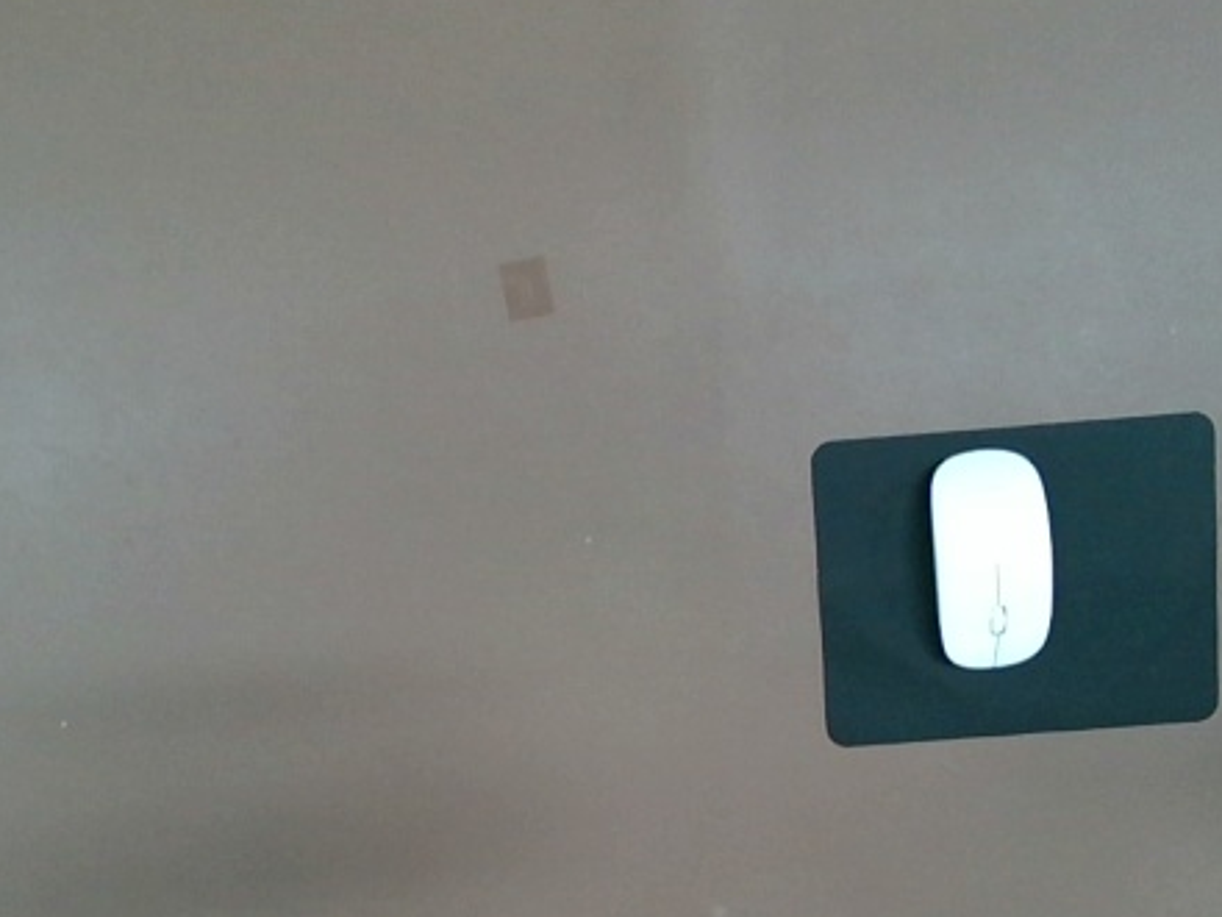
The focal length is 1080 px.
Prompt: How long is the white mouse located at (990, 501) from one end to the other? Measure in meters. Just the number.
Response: 0.115

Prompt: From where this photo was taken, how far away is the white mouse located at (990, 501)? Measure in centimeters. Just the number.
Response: 55.4

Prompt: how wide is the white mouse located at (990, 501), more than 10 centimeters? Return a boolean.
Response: False

